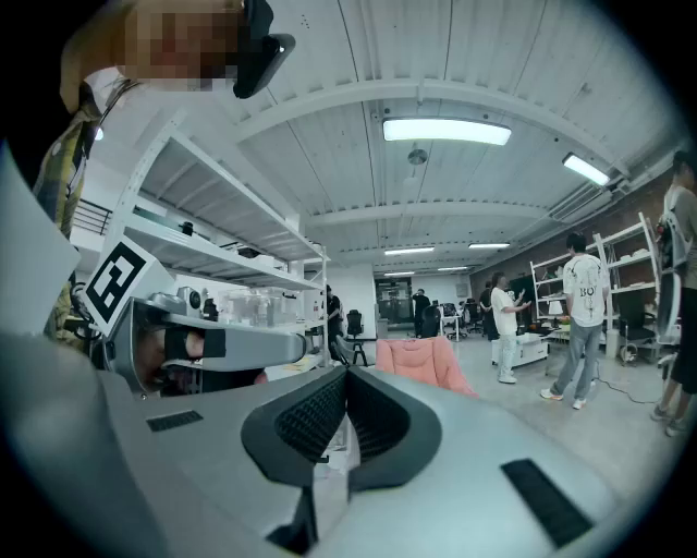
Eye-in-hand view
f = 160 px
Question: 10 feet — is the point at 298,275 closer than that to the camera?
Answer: Yes.

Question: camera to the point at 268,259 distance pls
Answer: 3.7 feet.

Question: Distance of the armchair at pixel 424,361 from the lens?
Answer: 4.1 feet.

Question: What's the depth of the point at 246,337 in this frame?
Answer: 0.3 feet.

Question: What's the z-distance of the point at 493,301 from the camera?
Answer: 6.0 feet.

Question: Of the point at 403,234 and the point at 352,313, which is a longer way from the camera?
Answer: The point at 352,313.

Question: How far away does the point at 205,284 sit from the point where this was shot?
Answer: 11.7 feet.

